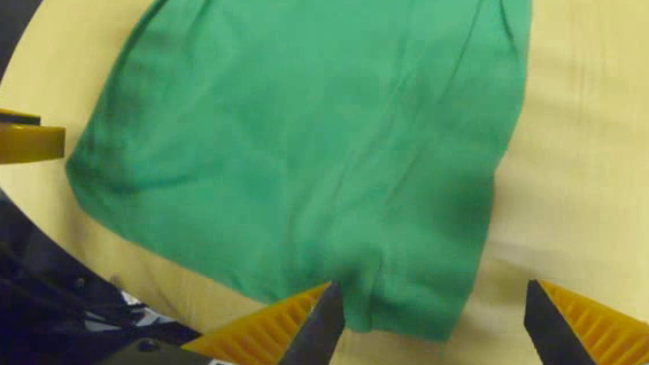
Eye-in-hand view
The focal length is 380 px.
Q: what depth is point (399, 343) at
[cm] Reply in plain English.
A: The distance between the lens and point (399, 343) is 20.4 cm.
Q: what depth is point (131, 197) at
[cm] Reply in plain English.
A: The distance between the lens and point (131, 197) is 27.2 cm.
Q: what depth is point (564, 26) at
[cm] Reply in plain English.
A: The distance between the lens and point (564, 26) is 19.9 cm.
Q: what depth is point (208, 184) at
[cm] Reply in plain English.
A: The distance between the lens and point (208, 184) is 25.1 cm.
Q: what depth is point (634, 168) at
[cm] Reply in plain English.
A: The distance between the lens and point (634, 168) is 17.1 cm.
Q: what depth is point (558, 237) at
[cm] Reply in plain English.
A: The distance between the lens and point (558, 237) is 18.2 cm.
